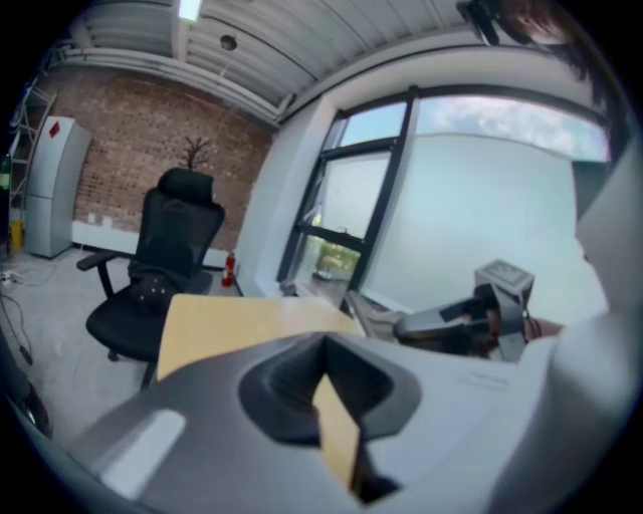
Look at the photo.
Which one is closer up, point (341, 165) or point (401, 161)?

point (401, 161)

I need the depth offset of point (263, 273) relative to point (235, 334), please. Answer in metres. A rough figure will do.

1.2

Depth of point (331, 154) from the viewer (metres)? A rough figure will do.

1.4

How far are point (235, 334) and point (263, 273) from each other (metres)? A rough figure will do.

1.3

